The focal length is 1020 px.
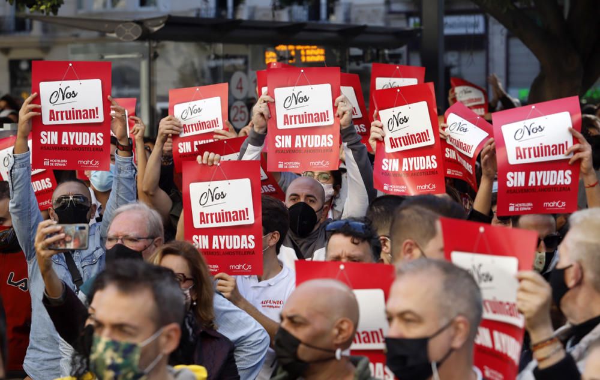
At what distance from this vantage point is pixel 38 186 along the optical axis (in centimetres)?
703

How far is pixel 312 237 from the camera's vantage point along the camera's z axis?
662cm

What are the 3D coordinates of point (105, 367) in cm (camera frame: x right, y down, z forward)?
(-67, 61, 348)

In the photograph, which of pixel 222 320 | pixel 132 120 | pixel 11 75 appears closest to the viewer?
pixel 222 320

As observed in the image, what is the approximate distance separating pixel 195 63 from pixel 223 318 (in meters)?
21.5

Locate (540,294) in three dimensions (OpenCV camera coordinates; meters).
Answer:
(0.81, 0.35, 3.43)

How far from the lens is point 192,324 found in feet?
14.5

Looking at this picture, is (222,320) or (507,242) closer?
(507,242)

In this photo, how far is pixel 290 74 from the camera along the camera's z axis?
6.56m

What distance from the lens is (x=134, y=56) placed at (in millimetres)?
16984

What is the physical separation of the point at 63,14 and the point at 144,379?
3516 cm

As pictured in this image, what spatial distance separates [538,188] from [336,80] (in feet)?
5.05

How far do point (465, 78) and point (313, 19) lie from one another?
5.92 meters

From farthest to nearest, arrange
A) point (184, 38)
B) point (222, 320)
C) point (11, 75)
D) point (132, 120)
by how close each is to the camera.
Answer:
point (11, 75) > point (184, 38) > point (132, 120) > point (222, 320)

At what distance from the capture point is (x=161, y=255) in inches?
191

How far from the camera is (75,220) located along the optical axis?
6035mm

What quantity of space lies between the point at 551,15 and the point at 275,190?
6.47 m

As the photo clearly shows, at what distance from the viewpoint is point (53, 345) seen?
5.49 meters

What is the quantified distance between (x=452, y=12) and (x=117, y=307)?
3198cm

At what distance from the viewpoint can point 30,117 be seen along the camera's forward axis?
21.3 ft

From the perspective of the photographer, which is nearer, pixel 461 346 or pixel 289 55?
pixel 461 346

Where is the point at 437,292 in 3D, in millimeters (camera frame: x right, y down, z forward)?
(471, 350, 3486)

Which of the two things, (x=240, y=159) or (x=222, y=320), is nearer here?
(x=222, y=320)
